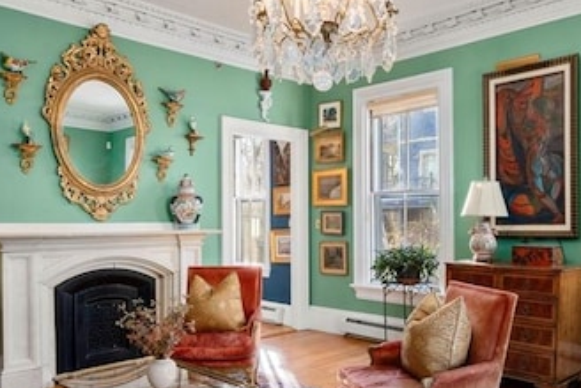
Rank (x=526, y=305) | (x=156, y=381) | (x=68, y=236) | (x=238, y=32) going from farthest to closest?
(x=238, y=32), (x=68, y=236), (x=526, y=305), (x=156, y=381)

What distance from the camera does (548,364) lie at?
3554 mm

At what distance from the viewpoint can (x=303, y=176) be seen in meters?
6.46

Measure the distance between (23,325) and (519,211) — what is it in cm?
403

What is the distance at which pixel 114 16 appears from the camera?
5.15m

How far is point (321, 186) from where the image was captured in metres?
6.30

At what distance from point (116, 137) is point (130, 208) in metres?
0.63

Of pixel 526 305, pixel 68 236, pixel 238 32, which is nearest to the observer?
pixel 526 305

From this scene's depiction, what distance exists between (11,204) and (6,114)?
690mm

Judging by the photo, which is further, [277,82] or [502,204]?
[277,82]

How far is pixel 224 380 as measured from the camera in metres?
2.93

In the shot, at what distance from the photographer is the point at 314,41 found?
287cm

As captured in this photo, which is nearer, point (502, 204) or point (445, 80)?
point (502, 204)

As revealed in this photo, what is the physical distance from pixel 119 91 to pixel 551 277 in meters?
3.95

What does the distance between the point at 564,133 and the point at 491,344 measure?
7.75 feet

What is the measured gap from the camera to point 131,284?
492cm

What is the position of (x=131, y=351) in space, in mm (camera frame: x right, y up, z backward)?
(-1339, -1371, -4781)

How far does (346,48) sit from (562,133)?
7.51 feet

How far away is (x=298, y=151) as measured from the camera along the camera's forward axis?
6.44 m

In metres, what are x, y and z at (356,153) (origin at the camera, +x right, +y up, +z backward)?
(0.74, 0.43, -5.90)

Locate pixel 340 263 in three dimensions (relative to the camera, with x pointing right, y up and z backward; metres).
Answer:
(0.58, -0.79, -6.05)

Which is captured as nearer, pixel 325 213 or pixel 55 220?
pixel 55 220

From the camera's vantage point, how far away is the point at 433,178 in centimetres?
527
